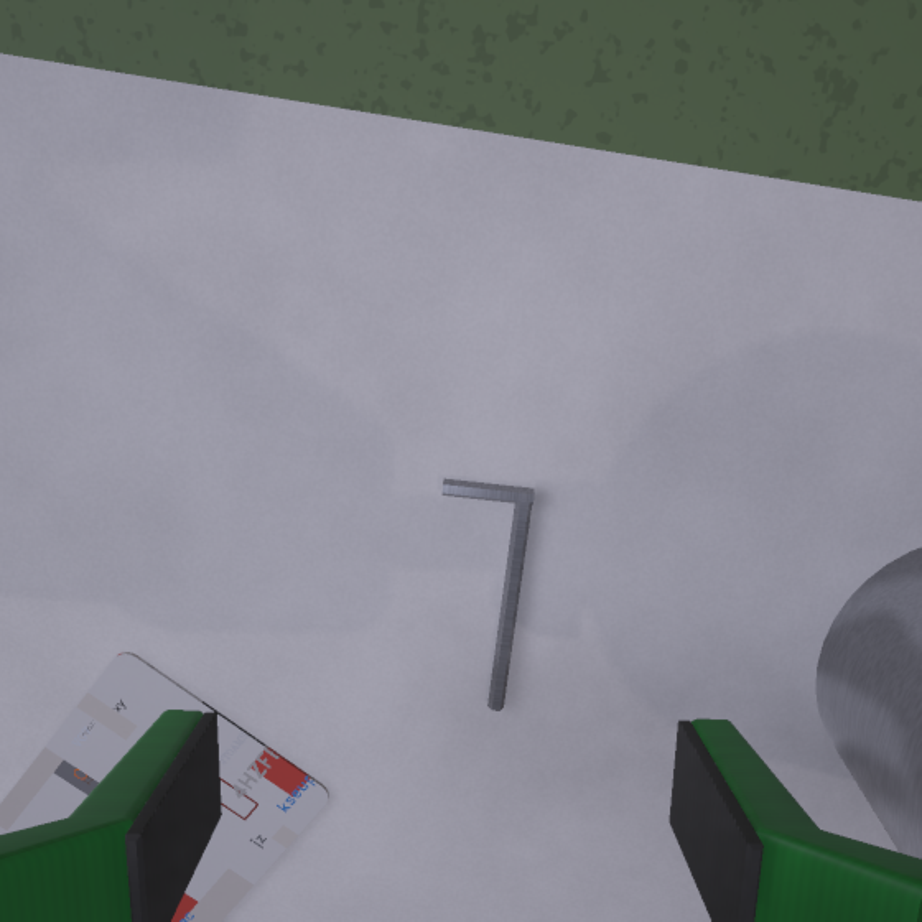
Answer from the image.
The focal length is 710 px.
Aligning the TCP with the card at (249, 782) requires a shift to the left.
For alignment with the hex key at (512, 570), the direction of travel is right.
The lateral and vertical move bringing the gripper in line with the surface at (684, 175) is 2 in right and 4 in up.
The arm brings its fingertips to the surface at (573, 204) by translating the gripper 1 in right, 3 in up and 2 in forward.
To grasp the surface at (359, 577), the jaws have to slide left.
